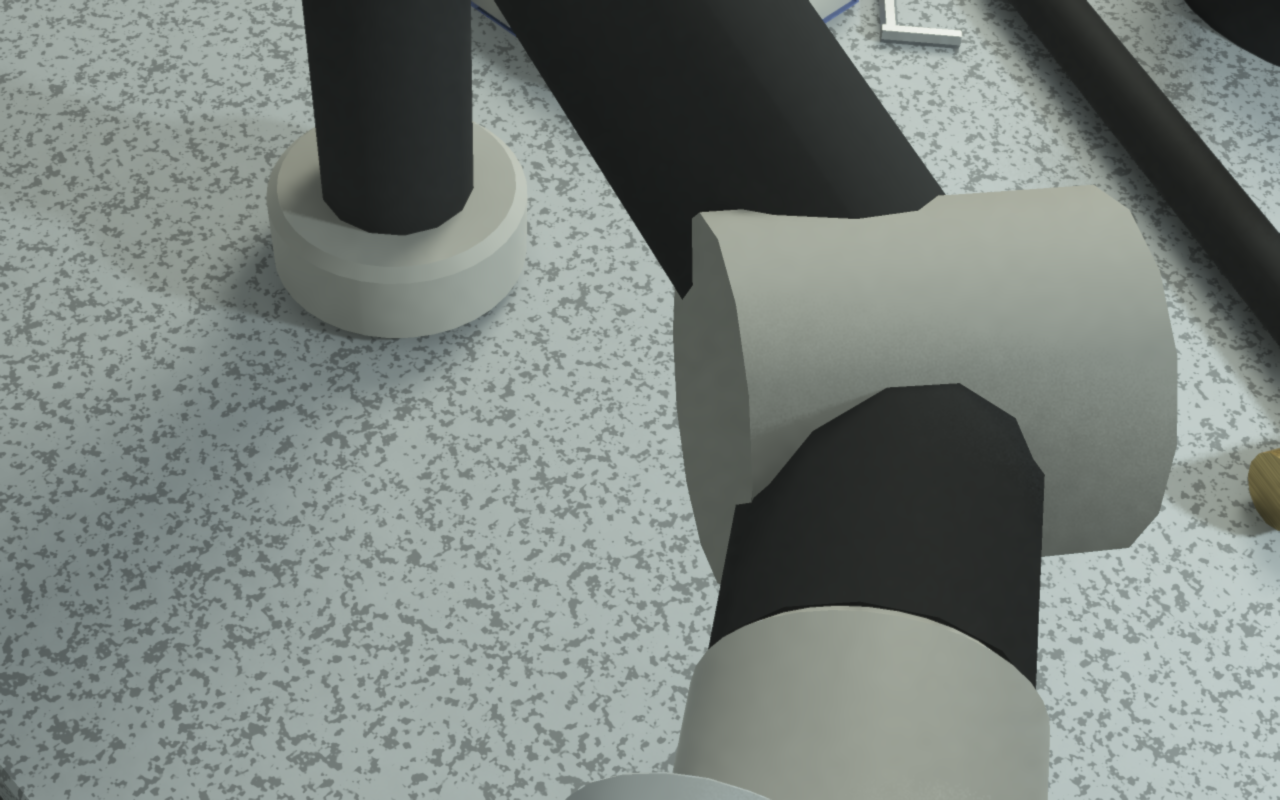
Q: I need the actual distance from point <292, 106> to point <415, 88>, not the on-screen one.
A: Roughly 153 mm.
Q: Give me the depth of point <292, 106>.
A: Roughly 679 mm.
Q: Estimate the distance from the camera to point <501, 272>.
A: Roughly 603 mm.
